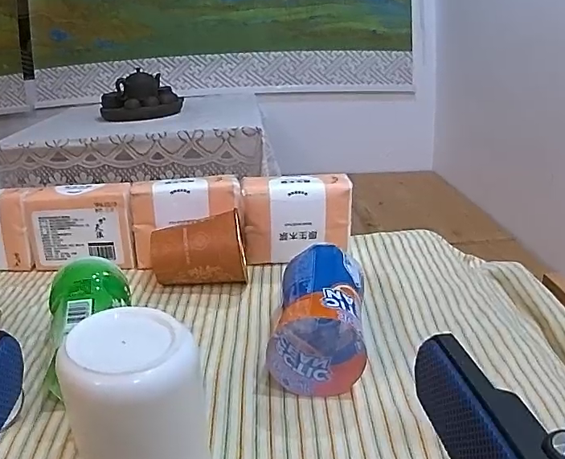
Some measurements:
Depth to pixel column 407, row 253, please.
1.7 feet.

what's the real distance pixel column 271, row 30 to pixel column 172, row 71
1.3 feet.

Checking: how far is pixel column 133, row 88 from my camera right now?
4.4 feet.

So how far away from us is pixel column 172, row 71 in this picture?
5.7 feet.

